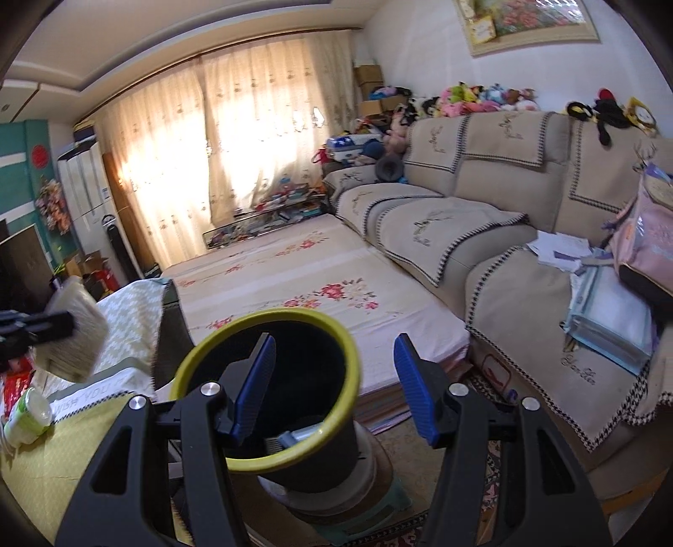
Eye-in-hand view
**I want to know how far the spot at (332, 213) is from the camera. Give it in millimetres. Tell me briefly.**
The camera is separated from the spot at (332, 213) by 2395 millimetres.

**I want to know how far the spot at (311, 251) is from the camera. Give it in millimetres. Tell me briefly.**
The camera is separated from the spot at (311, 251) by 1743 millimetres.

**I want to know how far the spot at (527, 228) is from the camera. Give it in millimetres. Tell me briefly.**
The camera is separated from the spot at (527, 228) by 848 millimetres.

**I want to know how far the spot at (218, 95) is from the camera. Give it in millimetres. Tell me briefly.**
The camera is separated from the spot at (218, 95) by 1989 millimetres.

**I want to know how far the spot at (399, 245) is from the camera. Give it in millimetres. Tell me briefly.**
The camera is separated from the spot at (399, 245) by 1158 millimetres.

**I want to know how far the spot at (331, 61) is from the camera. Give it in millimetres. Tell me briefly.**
The camera is separated from the spot at (331, 61) by 2096 millimetres.

